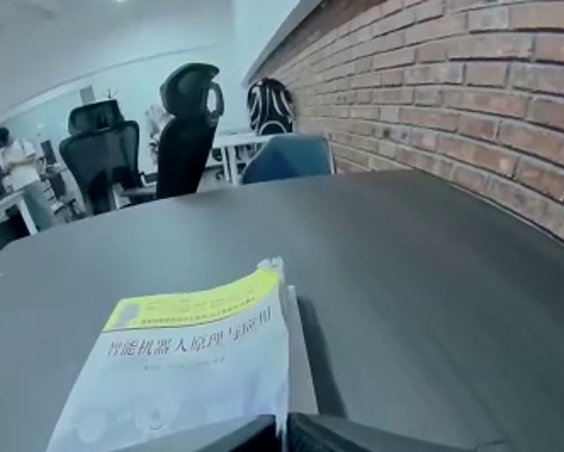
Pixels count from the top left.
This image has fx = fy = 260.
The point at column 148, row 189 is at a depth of 1348 mm.
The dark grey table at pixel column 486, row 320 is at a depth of 205 mm.
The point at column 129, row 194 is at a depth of 1348 mm.
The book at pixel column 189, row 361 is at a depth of 180 mm.
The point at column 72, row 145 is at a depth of 1339 mm.
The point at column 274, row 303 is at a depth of 234 mm.
